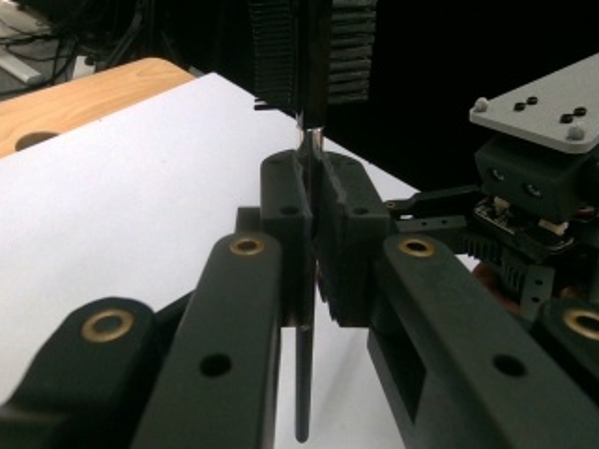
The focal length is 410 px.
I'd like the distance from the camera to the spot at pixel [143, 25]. 141.0 cm, roughly.
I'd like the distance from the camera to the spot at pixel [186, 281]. 31.4 cm, roughly.
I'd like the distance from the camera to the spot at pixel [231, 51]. 147.1 cm, roughly.
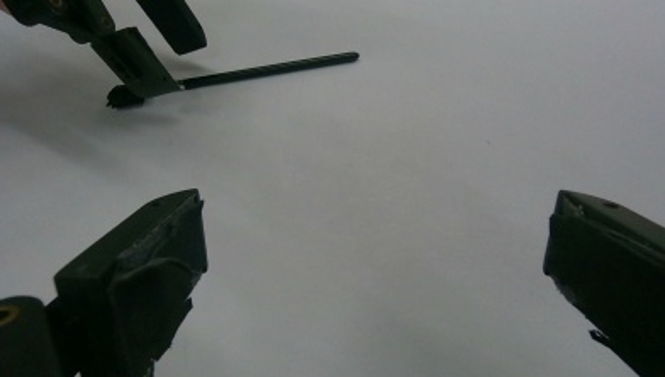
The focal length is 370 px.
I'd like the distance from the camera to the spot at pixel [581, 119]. 20.2 cm, roughly.
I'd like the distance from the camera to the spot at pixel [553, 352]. 14.0 cm, roughly.
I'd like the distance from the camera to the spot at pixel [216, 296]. 16.3 cm, roughly.
